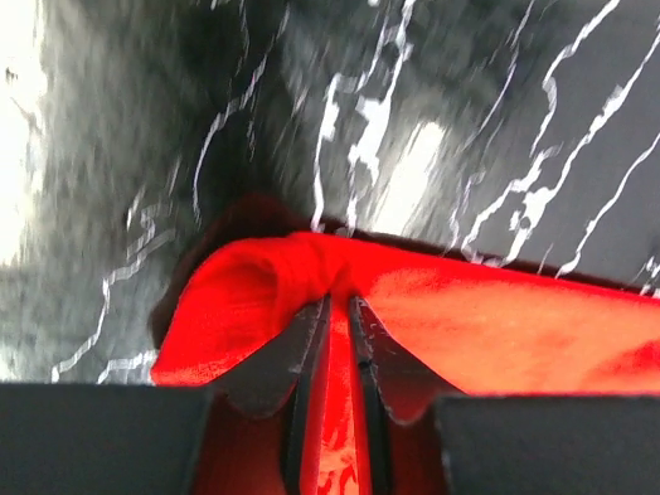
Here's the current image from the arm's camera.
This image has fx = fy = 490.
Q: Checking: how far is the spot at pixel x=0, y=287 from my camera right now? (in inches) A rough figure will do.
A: 5
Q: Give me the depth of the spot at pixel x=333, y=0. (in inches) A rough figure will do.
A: 4
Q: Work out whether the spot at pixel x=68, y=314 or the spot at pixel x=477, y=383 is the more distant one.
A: spot at pixel x=477, y=383
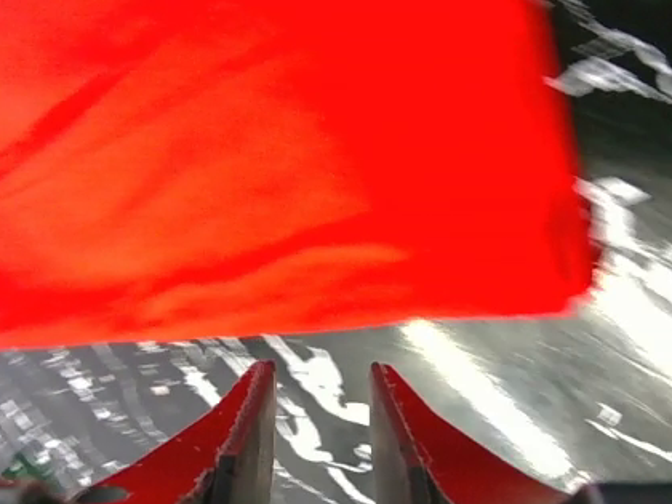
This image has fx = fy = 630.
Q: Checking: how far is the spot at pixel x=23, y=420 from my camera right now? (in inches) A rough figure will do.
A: 19
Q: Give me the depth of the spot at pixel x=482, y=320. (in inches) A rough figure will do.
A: 9
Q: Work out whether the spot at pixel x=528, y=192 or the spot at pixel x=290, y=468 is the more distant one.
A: spot at pixel x=290, y=468
